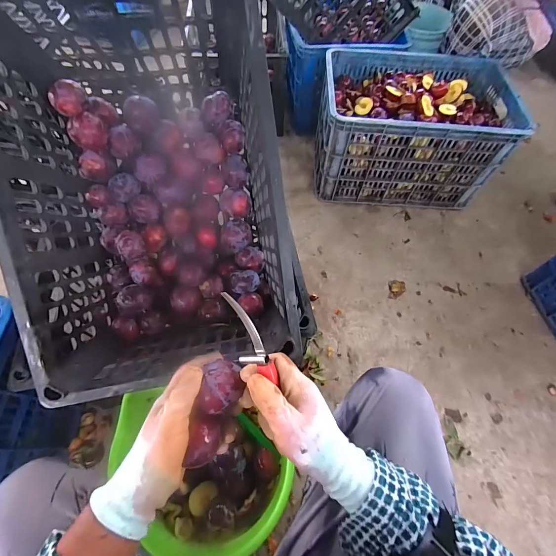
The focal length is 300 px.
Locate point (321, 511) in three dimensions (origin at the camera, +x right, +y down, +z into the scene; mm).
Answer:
(51, 278, 361)

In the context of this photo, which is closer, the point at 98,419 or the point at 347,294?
the point at 98,419

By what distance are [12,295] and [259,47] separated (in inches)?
16.09

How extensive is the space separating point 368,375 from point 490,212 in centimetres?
93.8

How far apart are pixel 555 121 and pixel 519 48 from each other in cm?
58.7

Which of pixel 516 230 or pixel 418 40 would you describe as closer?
pixel 516 230

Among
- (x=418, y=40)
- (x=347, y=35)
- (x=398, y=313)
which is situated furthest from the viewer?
(x=418, y=40)

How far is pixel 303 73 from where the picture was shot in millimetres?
1018

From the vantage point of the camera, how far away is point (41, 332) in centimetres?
38.0

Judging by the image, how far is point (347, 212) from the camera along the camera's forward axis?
3.472ft

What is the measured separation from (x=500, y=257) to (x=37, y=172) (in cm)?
115.9

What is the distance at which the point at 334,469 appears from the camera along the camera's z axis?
276mm

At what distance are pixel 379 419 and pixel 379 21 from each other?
1.181 meters

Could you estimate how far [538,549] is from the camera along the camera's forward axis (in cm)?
60.2

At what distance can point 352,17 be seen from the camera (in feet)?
3.174

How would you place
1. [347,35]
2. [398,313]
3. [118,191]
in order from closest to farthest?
[118,191]
[398,313]
[347,35]

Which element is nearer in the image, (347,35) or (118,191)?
(118,191)

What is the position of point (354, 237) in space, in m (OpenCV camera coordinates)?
(0.252, -0.132, 0.995)

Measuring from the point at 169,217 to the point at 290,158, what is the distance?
2.349ft

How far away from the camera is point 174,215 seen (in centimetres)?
57.8

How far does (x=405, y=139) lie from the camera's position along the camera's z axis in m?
0.819

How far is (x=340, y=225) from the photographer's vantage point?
101.5cm

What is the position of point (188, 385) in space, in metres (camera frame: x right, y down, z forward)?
(-0.089, 0.108, 0.304)
